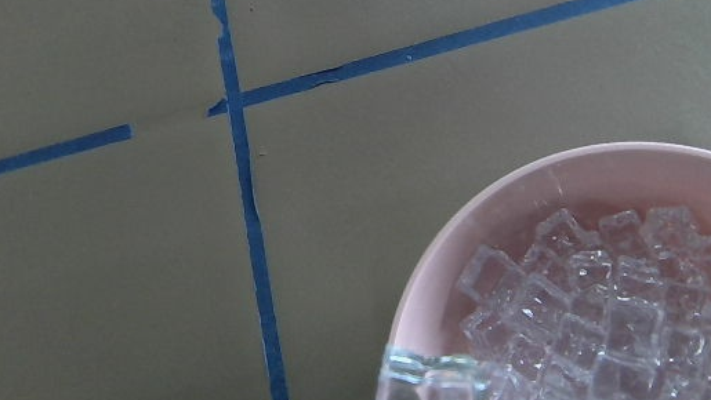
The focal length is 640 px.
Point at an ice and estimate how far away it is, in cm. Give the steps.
Pixel: (620, 229)
Opposite edges: (617, 215), (626, 253)
Span in the image = √((626 − 617)² + (253 − 215)²) = 39 px
Real span ≈ 1.9 cm
Depth = focal length × real span / span in the image = 640 × 1.9 / 39 = 31.2 cm
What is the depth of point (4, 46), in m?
0.45
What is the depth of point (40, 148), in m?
0.42
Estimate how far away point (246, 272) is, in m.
0.38
